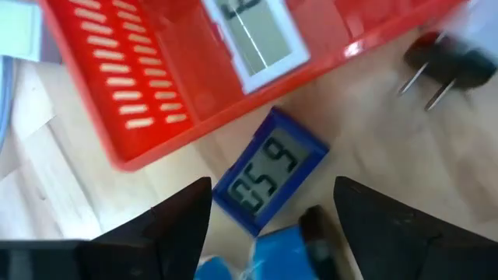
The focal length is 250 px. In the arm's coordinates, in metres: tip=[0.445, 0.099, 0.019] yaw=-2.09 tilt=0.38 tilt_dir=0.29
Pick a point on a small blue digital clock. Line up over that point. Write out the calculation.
Small blue digital clock: at (284, 152)
Where the gripper would land: (281, 177)
Offset right in the image ~ 0.001 m
Offset up in the image ~ 0.012 m
Image right, in the arm's axes = (cos(yaw), sin(yaw)) = (cos(-2.09), sin(-2.09)) = (-0.496, -0.868)
Image up, in the arm's axes = (-sin(yaw), cos(yaw)) = (0.868, -0.496)
Move = offset right * image right + offset up * image up = 0.001 * (-0.496, -0.868) + 0.012 * (0.868, -0.496) = (0.010, -0.007) m
New position = tip + move = (0.445, 0.099) + (0.010, -0.007) = (0.455, 0.092) m
Length of the move = sqrt(0.010**2 + (-0.007)**2) = 0.012 m
Lined up already (within 0.02 m)? 0.012 < 0.02, so yes
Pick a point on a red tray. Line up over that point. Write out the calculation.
Red tray: at (145, 54)
Where the gripper would land: (281, 177)
Offset right in the image ~ -0.073 m
Offset up in the image ~ 0.064 m
Image right, in the arm's axes = (cos(yaw), sin(yaw)) = (cos(-2.09), sin(-2.09)) = (-0.496, -0.868)
Image up, in the arm's axes = (-sin(yaw), cos(yaw)) = (0.868, -0.496)
Move = offset right * image right + offset up * image up = -0.073 * (-0.496, -0.868) + 0.064 * (0.868, -0.496) = (0.092, 0.032) m
New position = tip + move = (0.445, 0.099) + (0.092, 0.032) = (0.537, 0.131) m
Length of the move = sqrt(0.092**2 + 0.032**2) = 0.097 m
Lined up already (within 0.02 m)? 0.097 >= 0.02, so no
